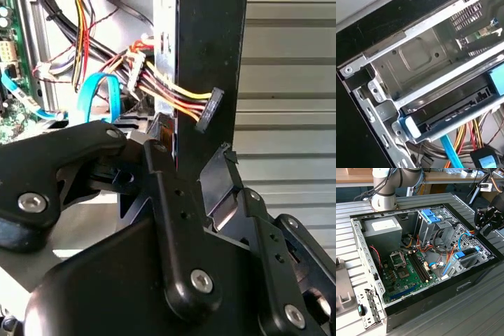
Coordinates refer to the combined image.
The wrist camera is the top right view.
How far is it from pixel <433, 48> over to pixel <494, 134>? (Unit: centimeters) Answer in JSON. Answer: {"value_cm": 14.7}
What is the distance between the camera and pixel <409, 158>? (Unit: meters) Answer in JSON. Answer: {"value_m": 0.173}
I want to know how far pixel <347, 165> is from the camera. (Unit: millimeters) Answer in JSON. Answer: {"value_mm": 161}
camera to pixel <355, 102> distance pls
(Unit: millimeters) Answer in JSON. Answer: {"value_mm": 166}
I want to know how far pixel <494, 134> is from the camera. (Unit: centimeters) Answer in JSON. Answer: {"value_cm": 35.4}
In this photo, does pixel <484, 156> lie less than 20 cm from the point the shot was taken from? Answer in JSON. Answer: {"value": true}
